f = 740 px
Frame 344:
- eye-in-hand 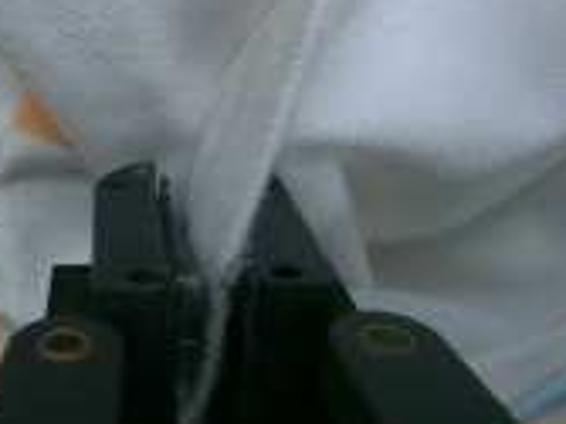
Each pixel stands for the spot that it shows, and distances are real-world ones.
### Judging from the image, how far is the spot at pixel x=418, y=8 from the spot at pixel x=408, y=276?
4.5 centimetres

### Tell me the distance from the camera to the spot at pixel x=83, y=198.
11.7 centimetres

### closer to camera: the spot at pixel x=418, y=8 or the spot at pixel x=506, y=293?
the spot at pixel x=418, y=8

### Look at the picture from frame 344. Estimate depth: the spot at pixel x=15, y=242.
10.7 centimetres

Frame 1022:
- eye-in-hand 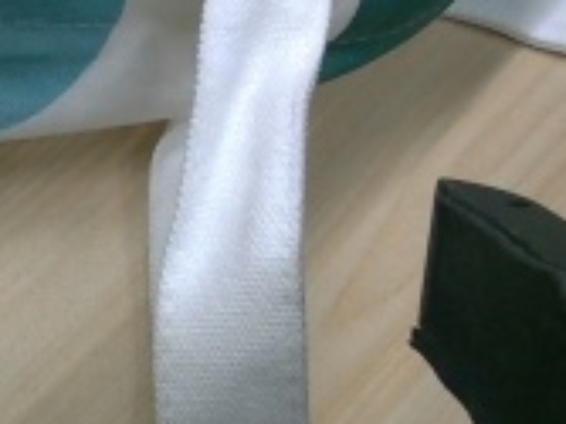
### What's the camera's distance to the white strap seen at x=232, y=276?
11.3 centimetres

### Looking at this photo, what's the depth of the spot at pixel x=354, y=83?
20.5 centimetres

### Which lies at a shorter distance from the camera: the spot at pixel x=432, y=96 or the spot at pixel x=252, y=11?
the spot at pixel x=252, y=11

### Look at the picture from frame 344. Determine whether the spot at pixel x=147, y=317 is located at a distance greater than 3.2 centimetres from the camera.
yep

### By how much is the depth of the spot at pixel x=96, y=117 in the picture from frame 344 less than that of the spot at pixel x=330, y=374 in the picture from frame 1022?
7.1 centimetres

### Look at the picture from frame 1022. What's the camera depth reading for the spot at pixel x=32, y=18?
13.1 centimetres

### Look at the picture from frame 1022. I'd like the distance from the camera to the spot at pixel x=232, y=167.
11.8 centimetres

